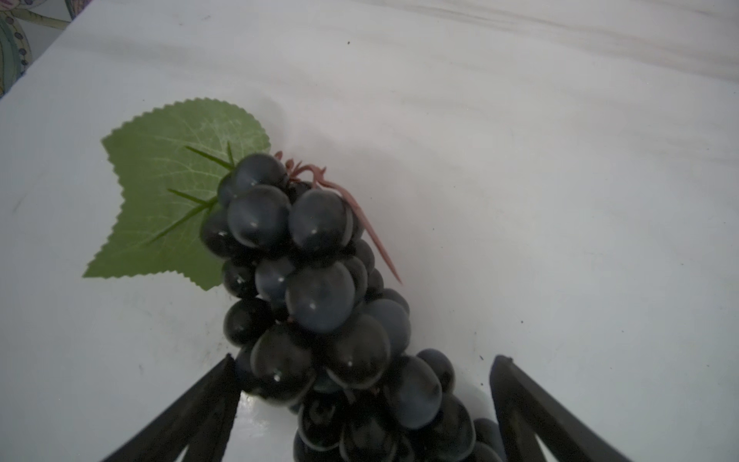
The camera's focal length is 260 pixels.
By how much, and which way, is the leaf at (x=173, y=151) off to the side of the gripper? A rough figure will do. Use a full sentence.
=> The lateral shift required before the jaws line up with the leaf at (x=173, y=151) is 0.07 metres left.
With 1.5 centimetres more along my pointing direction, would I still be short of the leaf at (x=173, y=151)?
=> yes
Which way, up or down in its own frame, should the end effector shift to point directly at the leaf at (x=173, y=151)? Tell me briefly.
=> It's up in the gripper's frame.
